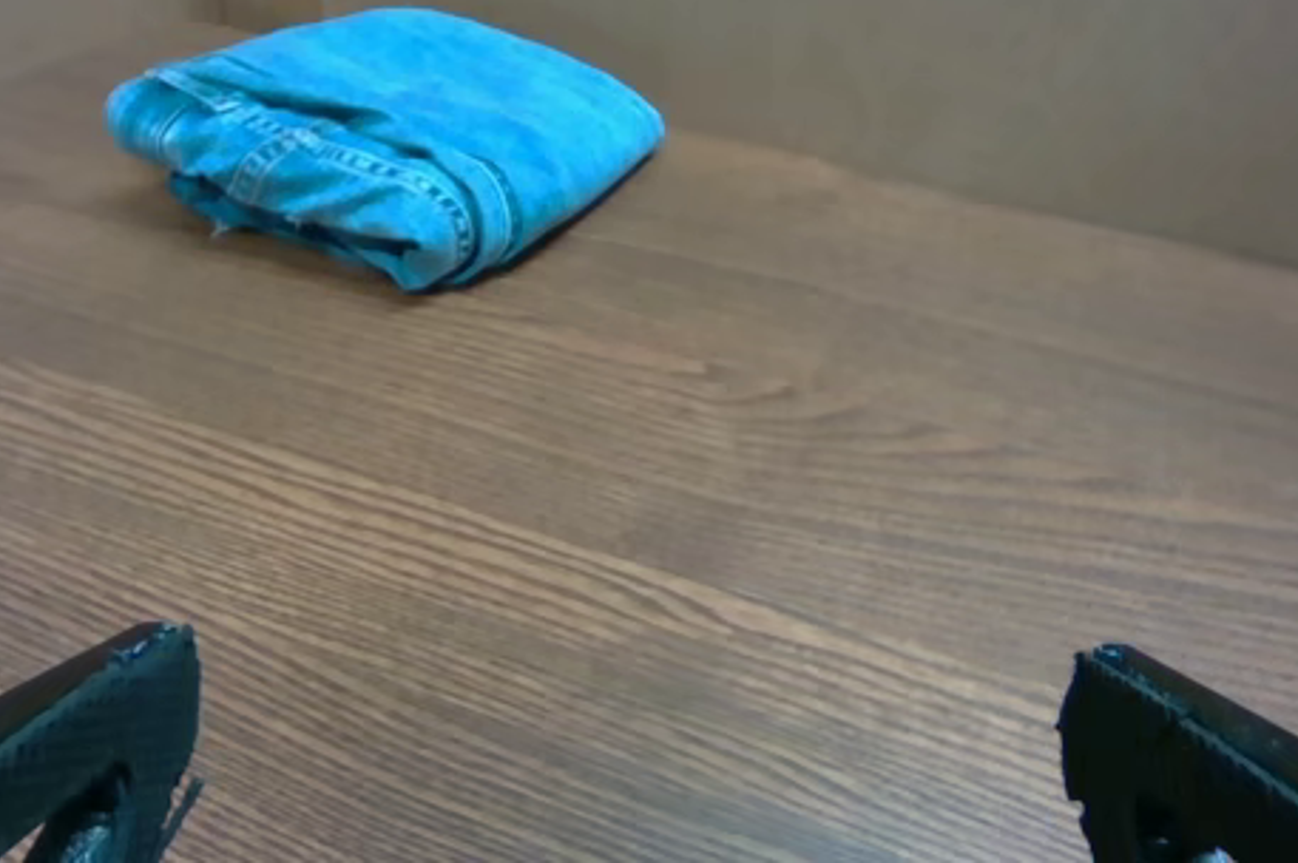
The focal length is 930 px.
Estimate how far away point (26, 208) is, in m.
0.457
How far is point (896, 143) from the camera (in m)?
0.590
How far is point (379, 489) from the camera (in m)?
0.330
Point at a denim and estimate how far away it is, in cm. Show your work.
Position in the image: (387, 134)
Edge pixels: (168, 64), (588, 204)
Size in the image = sqrt((588 - 168)^2 + (204 - 64)^2) = 443 px
Physical size ≈ 21.4 cm
Distance = focal length * physical size / size in the image = 930 * 21.4 / 443 = 44.9 cm
